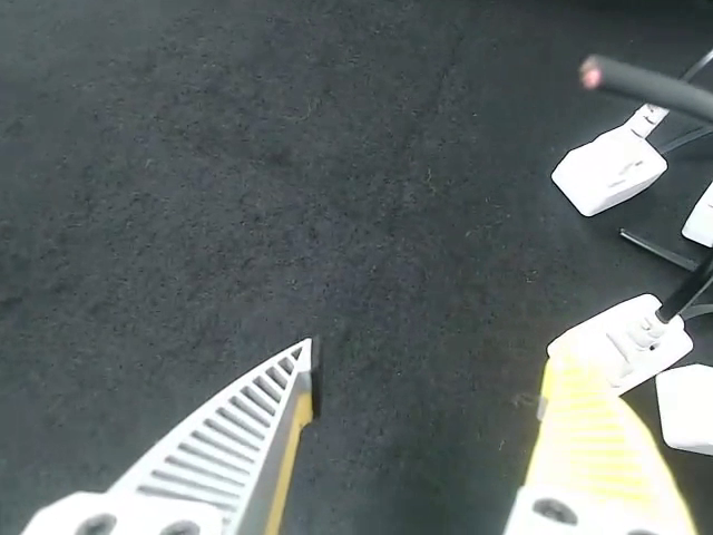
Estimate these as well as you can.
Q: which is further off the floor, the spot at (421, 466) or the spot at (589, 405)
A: the spot at (589, 405)
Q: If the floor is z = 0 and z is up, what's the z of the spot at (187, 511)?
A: 4.6 inches
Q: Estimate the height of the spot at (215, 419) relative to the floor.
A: 3.9 inches
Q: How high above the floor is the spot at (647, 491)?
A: 4.7 inches
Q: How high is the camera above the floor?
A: 7.9 inches
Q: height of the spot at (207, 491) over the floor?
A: 4.3 inches
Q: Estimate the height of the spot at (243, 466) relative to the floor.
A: 4.1 inches
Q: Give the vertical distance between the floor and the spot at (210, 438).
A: 4.0 inches
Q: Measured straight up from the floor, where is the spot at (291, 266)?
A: 0.0 inches
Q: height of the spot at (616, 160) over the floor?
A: 1.0 inches
